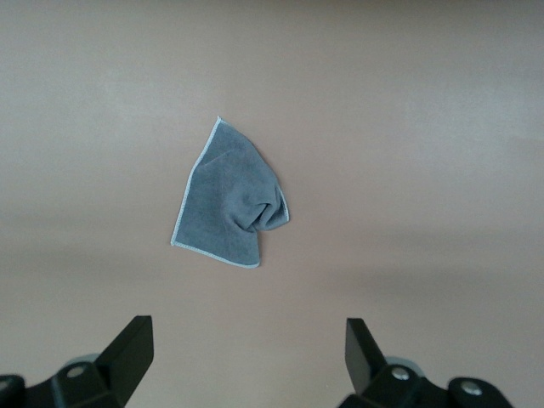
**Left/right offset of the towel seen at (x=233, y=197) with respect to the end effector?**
Left: 4.9 cm.

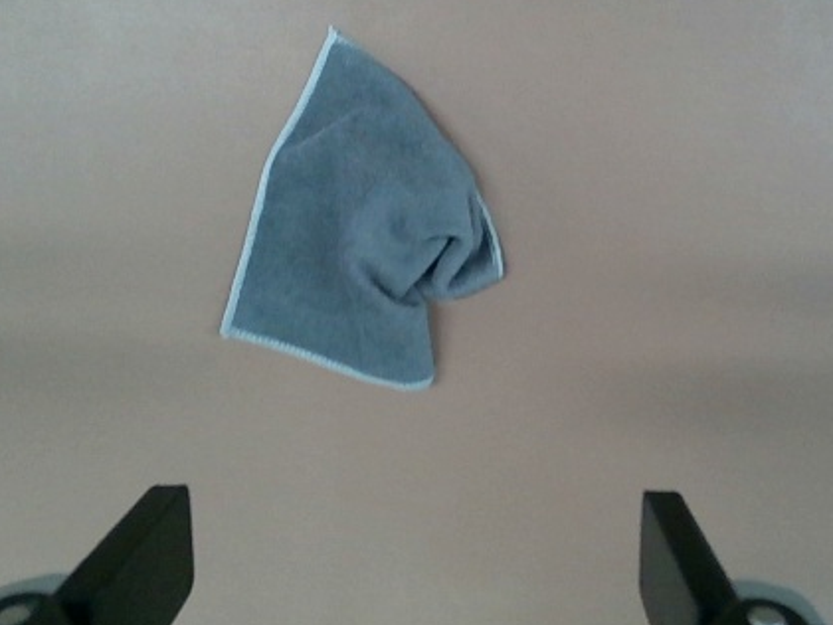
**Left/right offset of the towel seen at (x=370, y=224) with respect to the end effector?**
Left: 5.2 cm.

